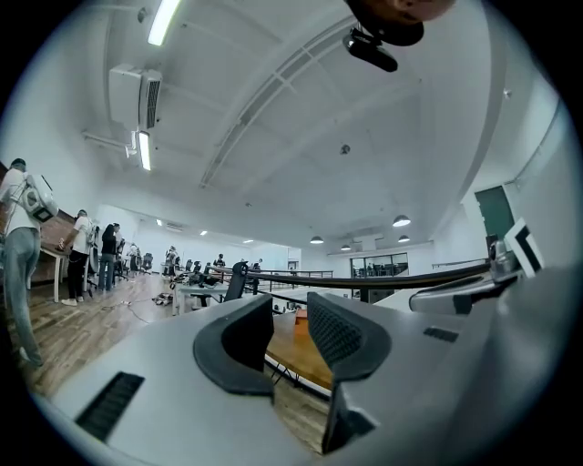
(1) Need depth of the point at x=271, y=167 from the camera. Give it in m.
Solution: 3.17 m
(2) What depth does the camera see the box @ x=300, y=317 at? Give it in m. If something is missing from the image, reply 'can't see it'.
Solution: 0.75 m
(3) quick check: the point at x=254, y=141 or the point at x=295, y=171 closer to cam?
Solution: the point at x=254, y=141
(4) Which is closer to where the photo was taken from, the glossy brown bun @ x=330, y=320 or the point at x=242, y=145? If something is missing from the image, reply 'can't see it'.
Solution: can't see it
